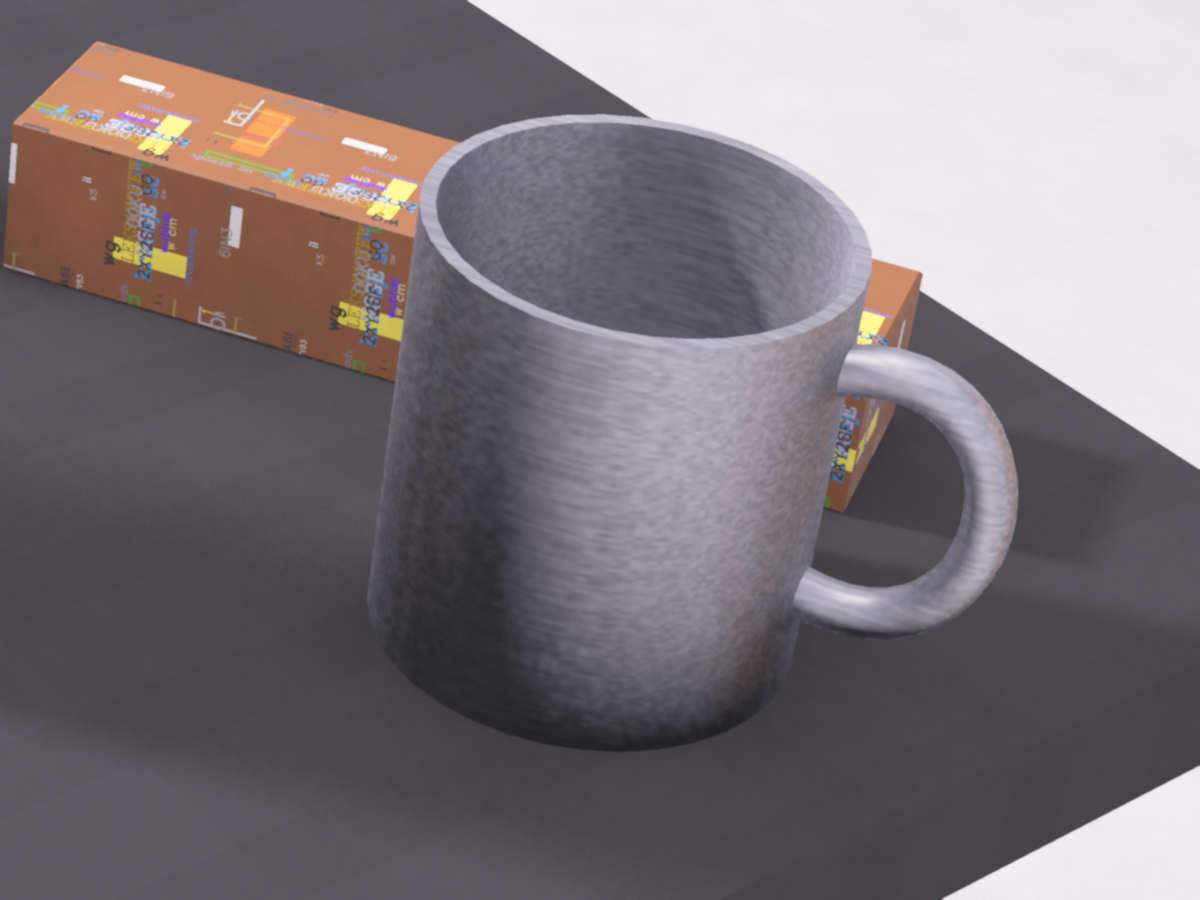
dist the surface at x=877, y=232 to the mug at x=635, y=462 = 2083 mm
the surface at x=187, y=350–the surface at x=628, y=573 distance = 158 mm
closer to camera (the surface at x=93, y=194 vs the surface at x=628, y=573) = The surface at x=628, y=573
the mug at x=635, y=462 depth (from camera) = 702 mm
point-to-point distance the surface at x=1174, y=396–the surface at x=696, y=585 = 1953 mm
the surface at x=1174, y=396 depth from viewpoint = 2638 mm
